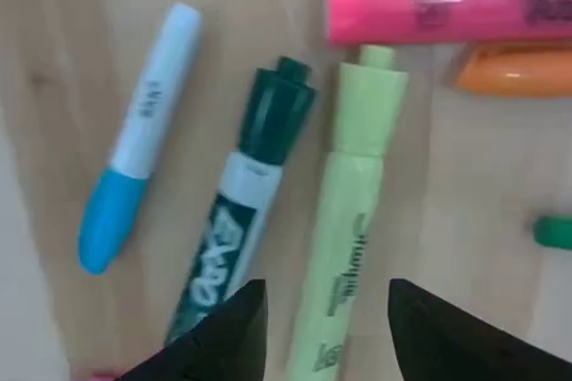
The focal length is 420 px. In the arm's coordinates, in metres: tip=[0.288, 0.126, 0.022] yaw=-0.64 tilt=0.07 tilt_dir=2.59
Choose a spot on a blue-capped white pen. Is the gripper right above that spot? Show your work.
Blue-capped white pen: at (138, 155)
Spot straight below the gripper: (326, 260)
Offset right in the image ≈ -0.056 m
Offset up in the image ≈ 0.030 m
Image right, in the arm's axes = (cos(yaw), sin(yaw)) = (cos(-0.64), sin(-0.64)) = (0.802, -0.597)
Image up, in the arm's axes = (-sin(yaw), cos(yaw)) = (0.597, 0.802)
Move = offset right × image right + offset up × image up = -0.056 × (0.802, -0.597) + 0.030 × (0.597, 0.802) = (-0.027, 0.057) m
New position = tip + move = (0.288, 0.126) + (-0.027, 0.057) = (0.261, 0.183) m
Distance to move = √((-0.027)² + 0.057²) = 0.063 m
Lined up (within 0.02 m)? 0.063 ≥ 0.02, so no
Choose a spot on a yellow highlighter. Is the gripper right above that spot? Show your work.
Yellow highlighter: at (344, 232)
Spot straight below the gripper: (326, 260)
Offset right in the image ≈ 0.006 m
Offset up in the image ≈ 0.009 m
Image right, in the arm's axes = (cos(yaw), sin(yaw)) = (cos(-0.64), sin(-0.64)) = (0.802, -0.597)
Image up, in the arm's axes = (-sin(yaw), cos(yaw)) = (0.597, 0.802)
Move = offset right × image right + offset up × image up = 0.006 × (0.802, -0.597) + 0.009 × (0.597, 0.802) = (0.010, 0.004) m
New position = tip + move = (0.288, 0.126) + (0.010, 0.004) = (0.298, 0.130) m
Distance to move = √(0.010² + 0.004²) = 0.011 m
Lined up (within 0.02 m)? 0.011 < 0.02, so yes
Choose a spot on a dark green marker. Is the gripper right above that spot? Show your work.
Dark green marker: at (241, 232)
Spot straight below the gripper: (326, 260)
Offset right in the image ≈ -0.025 m
Offset up in the image ≈ 0.009 m
Image right, in the arm's axes = (cos(yaw), sin(yaw)) = (cos(-0.64), sin(-0.64)) = (0.802, -0.597)
Image up, in the arm's axes = (-sin(yaw), cos(yaw)) = (0.597, 0.802)
Move = offset right × image right + offset up × image up = -0.025 × (0.802, -0.597) + 0.009 × (0.597, 0.802) = (-0.015, 0.022) m
New position = tip + move = (0.288, 0.126) + (-0.015, 0.022) = (0.273, 0.148) m
Distance to move = √((-0.015)² + 0.022²) = 0.027 m
Lined up (within 0.02 m)? 0.027 ≥ 0.02, so no
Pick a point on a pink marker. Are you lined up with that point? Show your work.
Pink marker: at (506, 13)
Spot straight below the gripper: (326, 260)
Offset right in the image ≈ 0.042 m
Offset up in the image ≈ 0.067 m
Image right, in the arm's axes = (cos(yaw), sin(yaw)) = (cos(-0.64), sin(-0.64)) = (0.802, -0.597)
Image up, in the arm's axes = (-sin(yaw), cos(yaw)) = (0.597, 0.802)
Move = offset right × image right + offset up × image up = 0.042 × (0.802, -0.597) + 0.067 × (0.597, 0.802) = (0.074, 0.029) m
New position = tip + move = (0.288, 0.126) + (0.074, 0.029) = (0.362, 0.155) m
Distance to move = √(0.074² + 0.029²) = 0.079 m
Lined up (within 0.02 m)? 0.079 ≥ 0.02, so no
